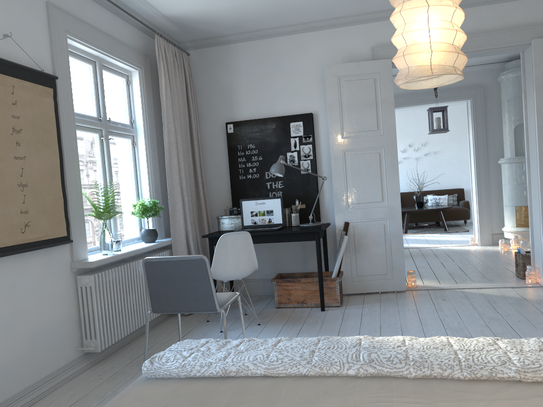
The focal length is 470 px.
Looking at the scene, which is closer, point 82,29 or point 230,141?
point 82,29

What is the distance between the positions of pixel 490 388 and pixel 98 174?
11.0 ft

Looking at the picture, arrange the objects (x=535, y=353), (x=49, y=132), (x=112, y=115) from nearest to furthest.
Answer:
(x=535, y=353) < (x=49, y=132) < (x=112, y=115)

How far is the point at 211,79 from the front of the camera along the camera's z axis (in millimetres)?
5156

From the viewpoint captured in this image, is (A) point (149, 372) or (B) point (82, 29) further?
(B) point (82, 29)

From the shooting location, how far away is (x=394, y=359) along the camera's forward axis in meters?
1.41

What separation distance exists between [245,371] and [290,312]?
2911mm

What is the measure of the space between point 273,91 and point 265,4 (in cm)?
97

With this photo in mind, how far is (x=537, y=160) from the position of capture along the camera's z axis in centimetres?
450

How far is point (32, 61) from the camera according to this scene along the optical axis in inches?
119

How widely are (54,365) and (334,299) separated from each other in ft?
7.96

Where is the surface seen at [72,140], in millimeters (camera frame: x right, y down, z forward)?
(-1410, -506, 3330)

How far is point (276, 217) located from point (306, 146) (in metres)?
0.83

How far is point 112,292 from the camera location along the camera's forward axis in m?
3.47

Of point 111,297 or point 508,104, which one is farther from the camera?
point 508,104

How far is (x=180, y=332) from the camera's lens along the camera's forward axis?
11.0ft

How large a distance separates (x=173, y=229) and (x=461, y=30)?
3.08 metres

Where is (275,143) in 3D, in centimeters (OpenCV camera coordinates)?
(4, -72, 499)

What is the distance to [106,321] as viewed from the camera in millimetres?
3392

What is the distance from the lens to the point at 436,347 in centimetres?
148

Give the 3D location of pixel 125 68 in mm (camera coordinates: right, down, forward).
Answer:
(-1329, -1306, 4276)

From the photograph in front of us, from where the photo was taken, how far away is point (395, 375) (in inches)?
54.4

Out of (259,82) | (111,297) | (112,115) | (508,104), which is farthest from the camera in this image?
(508,104)
